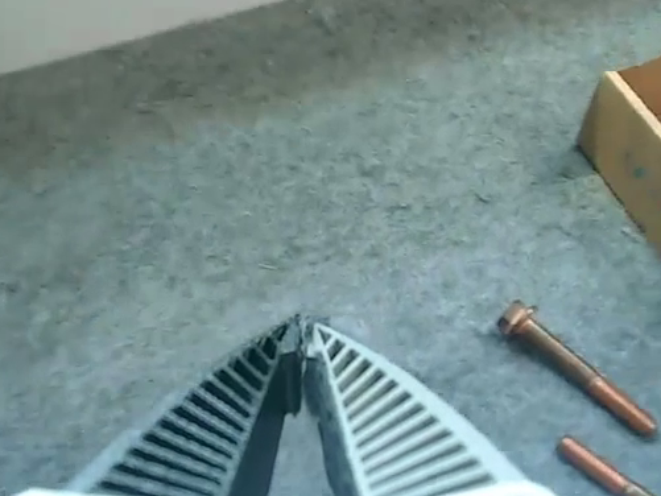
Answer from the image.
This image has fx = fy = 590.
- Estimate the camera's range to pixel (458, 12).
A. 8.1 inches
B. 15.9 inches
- B
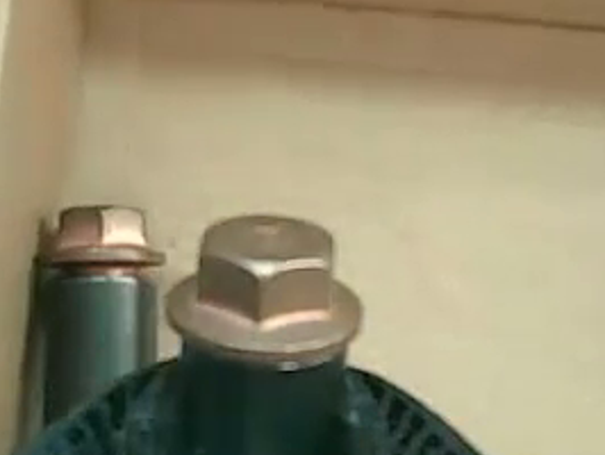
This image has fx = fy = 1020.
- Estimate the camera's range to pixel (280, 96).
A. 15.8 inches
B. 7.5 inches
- B
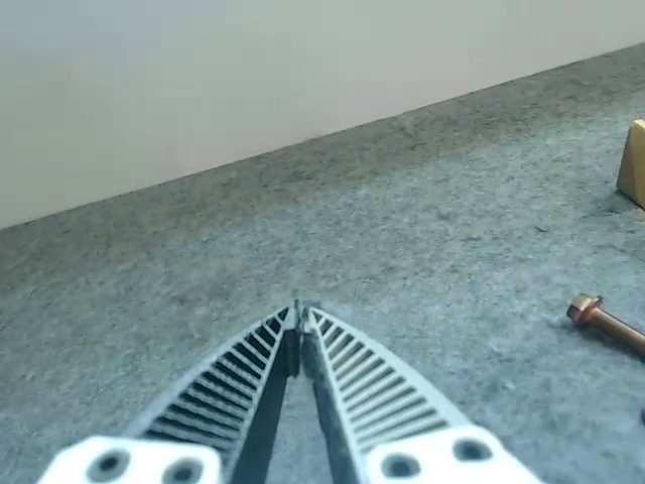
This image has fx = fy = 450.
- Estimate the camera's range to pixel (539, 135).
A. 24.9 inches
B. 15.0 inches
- B
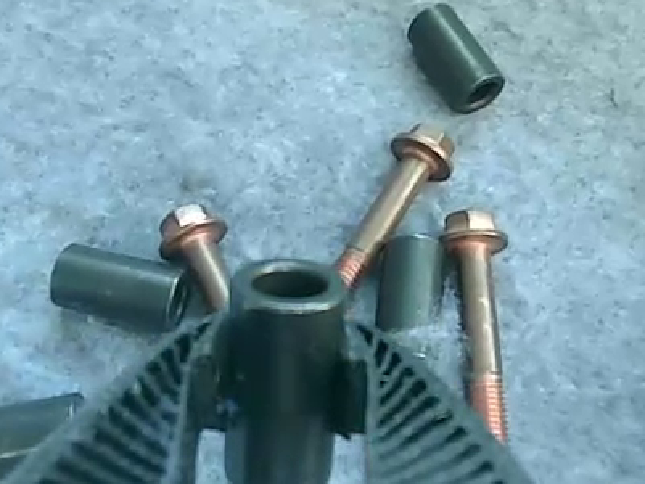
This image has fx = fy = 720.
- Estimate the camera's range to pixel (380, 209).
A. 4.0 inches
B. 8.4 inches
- B
